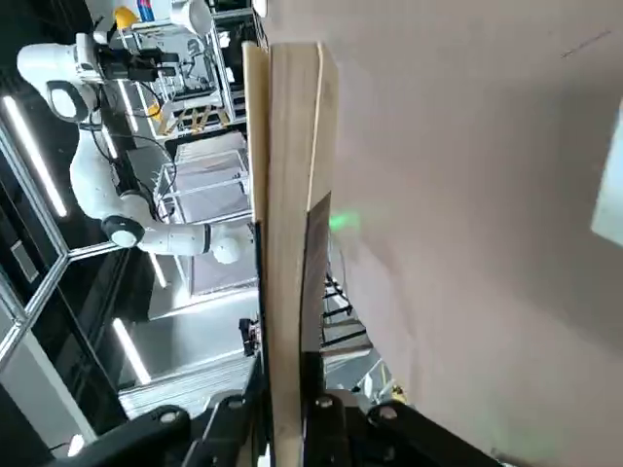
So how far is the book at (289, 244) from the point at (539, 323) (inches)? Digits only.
15.9
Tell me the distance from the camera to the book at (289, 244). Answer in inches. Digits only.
4.5
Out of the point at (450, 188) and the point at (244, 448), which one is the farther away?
point at (450, 188)
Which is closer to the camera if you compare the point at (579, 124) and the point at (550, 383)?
point at (579, 124)
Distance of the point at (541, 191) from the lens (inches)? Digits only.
14.5
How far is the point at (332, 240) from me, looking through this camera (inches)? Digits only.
50.5
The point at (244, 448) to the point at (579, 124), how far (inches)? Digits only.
14.0
